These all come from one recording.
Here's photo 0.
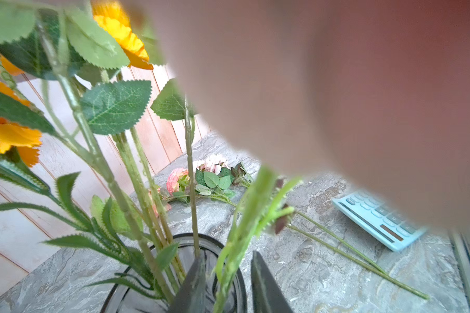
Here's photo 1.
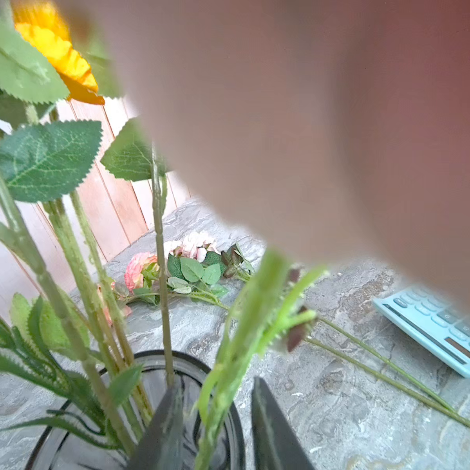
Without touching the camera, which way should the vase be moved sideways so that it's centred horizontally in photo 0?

right

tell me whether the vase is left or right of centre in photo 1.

left

